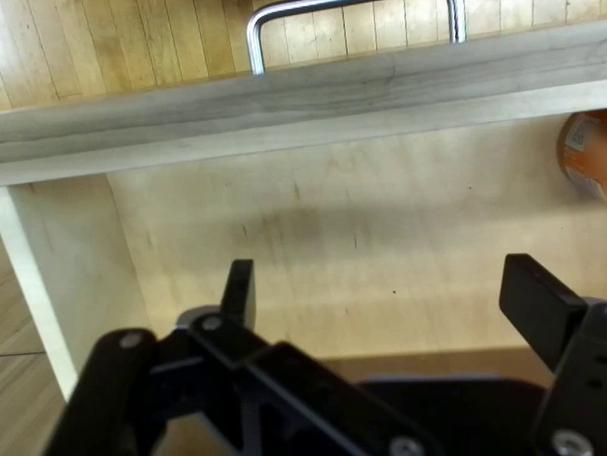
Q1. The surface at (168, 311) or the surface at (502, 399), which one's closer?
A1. The surface at (502, 399).

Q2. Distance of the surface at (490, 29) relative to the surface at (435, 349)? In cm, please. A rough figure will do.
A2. 77 cm.

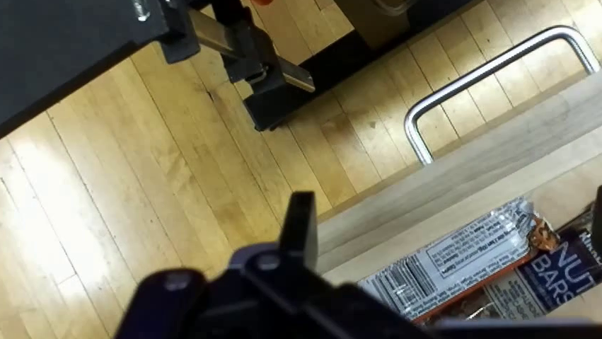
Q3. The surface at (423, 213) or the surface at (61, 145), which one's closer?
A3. The surface at (423, 213).

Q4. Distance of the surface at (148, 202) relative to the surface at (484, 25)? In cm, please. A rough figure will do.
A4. 79 cm.

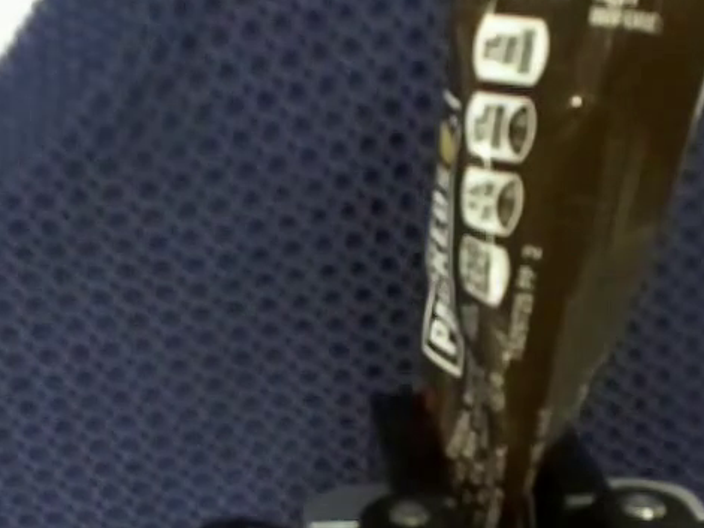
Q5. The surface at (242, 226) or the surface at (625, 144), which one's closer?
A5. The surface at (625, 144).

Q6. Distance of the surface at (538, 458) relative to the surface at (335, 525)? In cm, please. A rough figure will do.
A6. 3 cm.

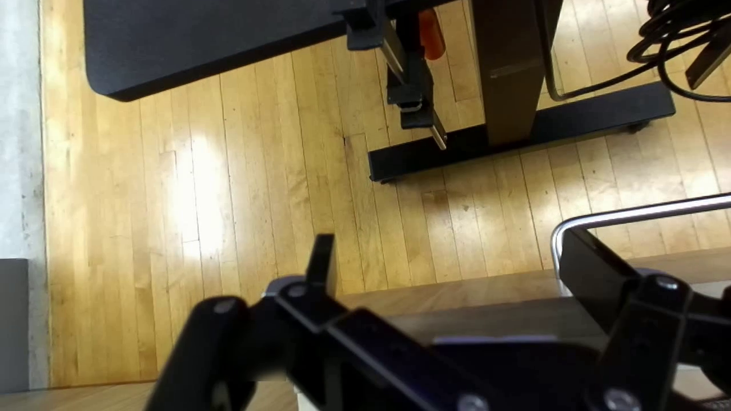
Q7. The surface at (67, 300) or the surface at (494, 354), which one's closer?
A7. The surface at (494, 354).

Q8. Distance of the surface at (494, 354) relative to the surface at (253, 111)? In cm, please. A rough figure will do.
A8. 116 cm.

